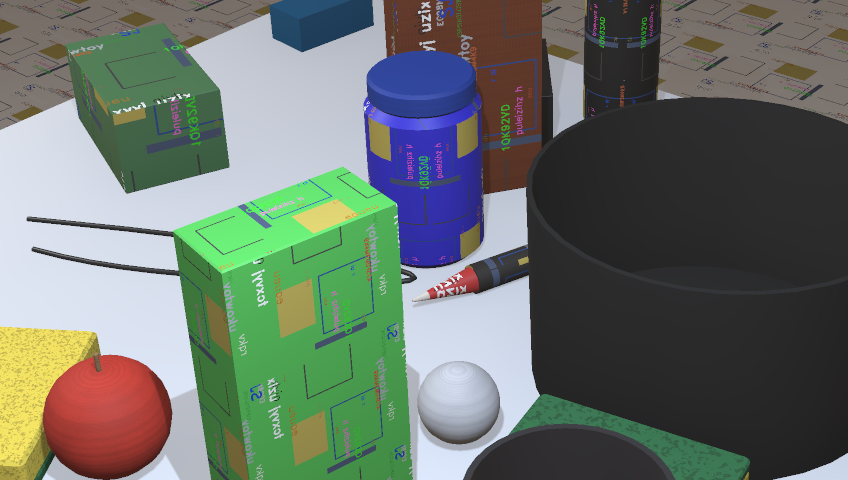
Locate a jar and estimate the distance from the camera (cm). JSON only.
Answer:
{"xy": [427, 153], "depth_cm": 84.6}

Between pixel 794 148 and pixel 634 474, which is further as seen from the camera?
pixel 794 148

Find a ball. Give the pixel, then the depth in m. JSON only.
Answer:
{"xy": [458, 402], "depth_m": 0.727}

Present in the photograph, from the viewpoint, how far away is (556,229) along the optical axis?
2.678ft

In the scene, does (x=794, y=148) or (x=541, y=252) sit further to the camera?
(x=794, y=148)

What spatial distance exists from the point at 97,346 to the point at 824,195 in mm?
417

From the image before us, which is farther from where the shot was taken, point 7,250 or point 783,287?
point 7,250

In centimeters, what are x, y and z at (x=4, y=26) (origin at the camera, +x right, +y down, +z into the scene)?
(-89.6, -45.6, 309.6)

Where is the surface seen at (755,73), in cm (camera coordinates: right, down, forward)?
(63.1, -31.7, 276.1)

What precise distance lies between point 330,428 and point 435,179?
0.251 metres

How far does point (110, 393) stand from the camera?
710mm

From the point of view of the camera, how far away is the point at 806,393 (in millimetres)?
694

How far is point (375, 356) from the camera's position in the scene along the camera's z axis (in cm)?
63.8

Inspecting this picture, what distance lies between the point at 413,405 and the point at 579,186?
0.516 ft

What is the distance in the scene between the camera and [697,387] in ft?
2.265

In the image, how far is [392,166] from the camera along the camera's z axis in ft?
2.812

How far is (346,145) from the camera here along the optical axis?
3.399 ft

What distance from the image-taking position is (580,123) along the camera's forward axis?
2.638ft

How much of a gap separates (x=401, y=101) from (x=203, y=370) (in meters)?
0.263
